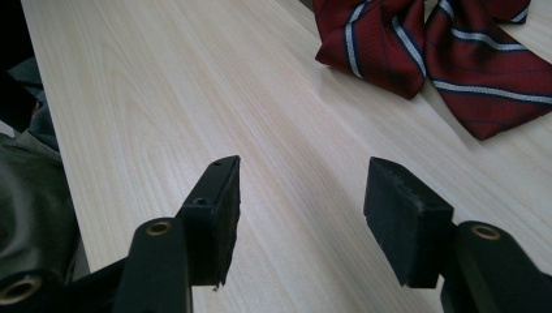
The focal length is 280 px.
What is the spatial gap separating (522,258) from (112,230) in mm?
210

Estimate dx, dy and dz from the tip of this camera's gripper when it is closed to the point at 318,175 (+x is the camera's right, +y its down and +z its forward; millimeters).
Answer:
(17, 3, 57)

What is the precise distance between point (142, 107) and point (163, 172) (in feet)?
0.21

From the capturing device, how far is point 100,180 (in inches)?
8.18

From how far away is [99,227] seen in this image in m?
0.19

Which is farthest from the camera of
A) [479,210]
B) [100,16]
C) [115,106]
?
[100,16]

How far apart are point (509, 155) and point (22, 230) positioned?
0.37 meters

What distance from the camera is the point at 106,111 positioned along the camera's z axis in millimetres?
232

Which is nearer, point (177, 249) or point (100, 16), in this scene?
point (177, 249)

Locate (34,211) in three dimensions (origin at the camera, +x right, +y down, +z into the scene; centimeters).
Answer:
(-22.2, 5.0, 25.9)

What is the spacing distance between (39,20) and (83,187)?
22.9cm

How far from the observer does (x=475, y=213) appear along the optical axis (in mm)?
143

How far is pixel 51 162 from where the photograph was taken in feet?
0.99

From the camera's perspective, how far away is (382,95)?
0.582 ft

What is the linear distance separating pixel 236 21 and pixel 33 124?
284mm

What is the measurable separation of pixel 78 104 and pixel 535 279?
0.978ft

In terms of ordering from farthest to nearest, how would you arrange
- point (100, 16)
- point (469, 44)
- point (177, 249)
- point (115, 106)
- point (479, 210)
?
point (100, 16)
point (115, 106)
point (469, 44)
point (479, 210)
point (177, 249)

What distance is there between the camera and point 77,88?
25.1 cm

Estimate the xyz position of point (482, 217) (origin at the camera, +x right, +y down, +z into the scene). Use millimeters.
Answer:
(105, 30, 141)

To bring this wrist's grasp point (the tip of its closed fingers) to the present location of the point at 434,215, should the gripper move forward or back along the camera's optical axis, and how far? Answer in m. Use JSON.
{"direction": "back", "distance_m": 0.044}

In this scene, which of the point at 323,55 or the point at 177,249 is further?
the point at 323,55

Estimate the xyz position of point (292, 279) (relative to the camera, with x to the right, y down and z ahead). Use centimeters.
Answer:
(0.9, 6.6, 15.2)

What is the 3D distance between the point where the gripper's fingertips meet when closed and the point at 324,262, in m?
0.07

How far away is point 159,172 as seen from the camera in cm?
19.7

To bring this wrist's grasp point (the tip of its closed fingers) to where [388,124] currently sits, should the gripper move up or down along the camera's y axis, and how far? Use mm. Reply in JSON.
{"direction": "up", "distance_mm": 28}

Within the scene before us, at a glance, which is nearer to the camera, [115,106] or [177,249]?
[177,249]

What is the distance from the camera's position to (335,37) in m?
0.16
